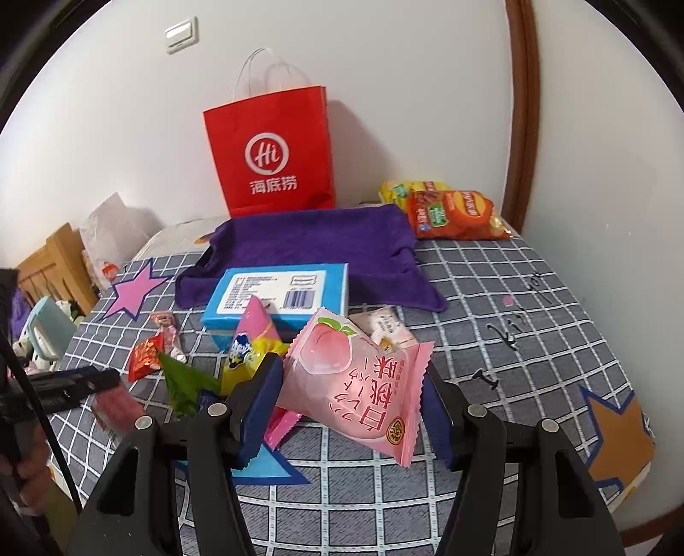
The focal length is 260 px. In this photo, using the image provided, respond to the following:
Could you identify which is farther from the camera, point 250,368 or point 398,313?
point 398,313

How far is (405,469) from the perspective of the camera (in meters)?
0.17

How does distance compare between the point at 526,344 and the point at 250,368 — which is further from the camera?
the point at 526,344

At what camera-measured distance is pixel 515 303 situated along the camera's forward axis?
0.31m

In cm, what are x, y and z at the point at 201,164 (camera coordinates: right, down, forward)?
(-35.8, -31.2, 52.3)

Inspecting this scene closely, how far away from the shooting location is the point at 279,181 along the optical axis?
0.46 metres

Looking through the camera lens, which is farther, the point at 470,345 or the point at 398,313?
the point at 398,313

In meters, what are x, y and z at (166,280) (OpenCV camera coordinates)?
(-0.335, -0.019, 0.403)

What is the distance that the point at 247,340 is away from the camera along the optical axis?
214 mm

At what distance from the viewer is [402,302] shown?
322 millimetres

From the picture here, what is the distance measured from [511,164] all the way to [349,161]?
42.9 cm

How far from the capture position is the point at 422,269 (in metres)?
0.38

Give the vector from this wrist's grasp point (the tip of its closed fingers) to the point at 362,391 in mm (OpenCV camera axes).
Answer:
(5, 3, -30)

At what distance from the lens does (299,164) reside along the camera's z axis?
441mm

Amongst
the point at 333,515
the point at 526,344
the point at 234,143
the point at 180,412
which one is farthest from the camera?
the point at 234,143

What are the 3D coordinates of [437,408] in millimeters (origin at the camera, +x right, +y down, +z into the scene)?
(30, 39, 78)

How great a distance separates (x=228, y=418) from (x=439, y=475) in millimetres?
185

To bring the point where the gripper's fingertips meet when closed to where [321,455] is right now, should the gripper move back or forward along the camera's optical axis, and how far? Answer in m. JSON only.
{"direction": "forward", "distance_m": 0.059}

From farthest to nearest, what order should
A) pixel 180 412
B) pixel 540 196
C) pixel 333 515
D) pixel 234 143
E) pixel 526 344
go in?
1. pixel 540 196
2. pixel 234 143
3. pixel 526 344
4. pixel 180 412
5. pixel 333 515

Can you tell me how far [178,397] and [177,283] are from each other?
0.690 ft

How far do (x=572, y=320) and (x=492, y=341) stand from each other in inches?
5.91

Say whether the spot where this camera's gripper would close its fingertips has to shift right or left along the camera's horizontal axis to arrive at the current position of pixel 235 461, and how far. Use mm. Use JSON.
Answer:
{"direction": "left", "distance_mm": 32}

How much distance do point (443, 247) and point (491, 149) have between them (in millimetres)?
366

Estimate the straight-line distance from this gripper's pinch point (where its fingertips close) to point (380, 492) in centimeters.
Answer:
13.0

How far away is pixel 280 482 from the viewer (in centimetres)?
16.9

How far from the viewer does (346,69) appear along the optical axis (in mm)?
410

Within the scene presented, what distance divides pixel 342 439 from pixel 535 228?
26.05 inches
